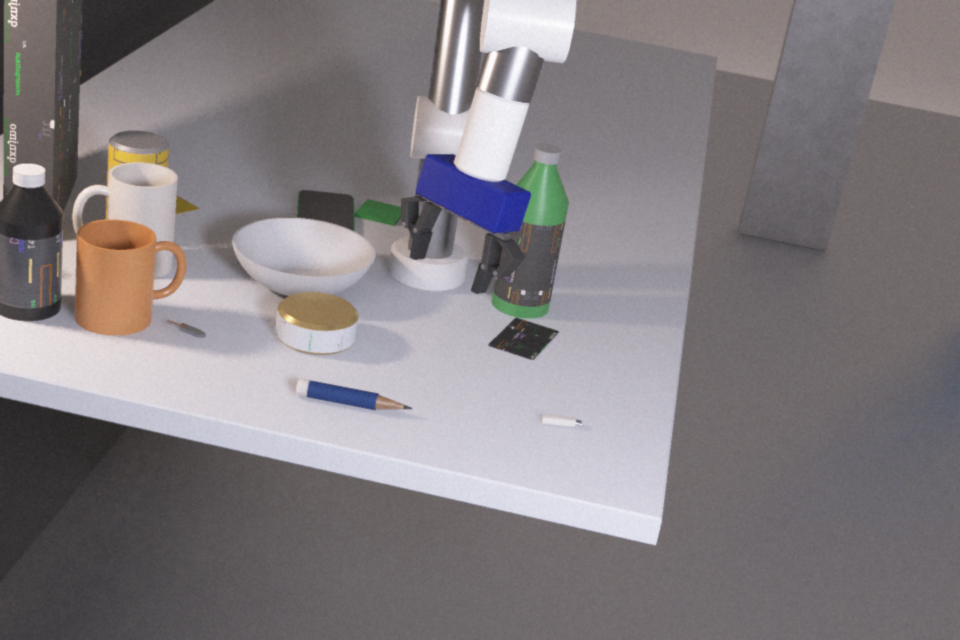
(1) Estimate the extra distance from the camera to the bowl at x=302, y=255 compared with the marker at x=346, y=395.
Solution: Seen from the camera, the bowl at x=302, y=255 lies further off than the marker at x=346, y=395 by about 0.28 m.
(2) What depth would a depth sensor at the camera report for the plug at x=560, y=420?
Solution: The plug at x=560, y=420 lies at roughly 1.45 m from the camera.
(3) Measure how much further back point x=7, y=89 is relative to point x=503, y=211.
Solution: Taking point x=503, y=211 as the reference, point x=7, y=89 is farther away by 0.25 m.
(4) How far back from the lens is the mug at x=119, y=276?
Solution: The estimated depth of the mug at x=119, y=276 from the camera is 1.45 m.
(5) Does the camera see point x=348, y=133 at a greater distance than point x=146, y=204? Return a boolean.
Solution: true
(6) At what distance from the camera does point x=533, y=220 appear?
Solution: The range from the camera to point x=533, y=220 is 1.61 m.
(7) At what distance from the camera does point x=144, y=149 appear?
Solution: Point x=144, y=149 has a depth from the camera of 1.62 m.
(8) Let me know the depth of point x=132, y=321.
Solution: Point x=132, y=321 has a depth from the camera of 1.48 m.
